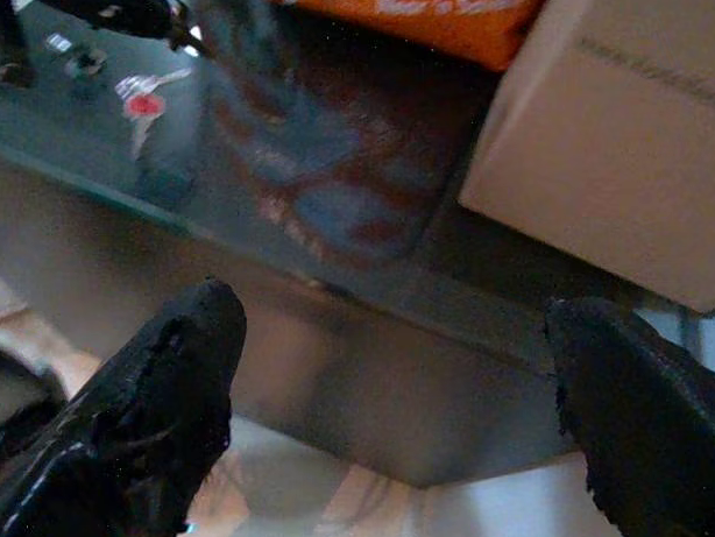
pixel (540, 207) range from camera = 28 cm
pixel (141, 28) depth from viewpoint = 28 cm
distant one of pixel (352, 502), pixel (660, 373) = pixel (352, 502)
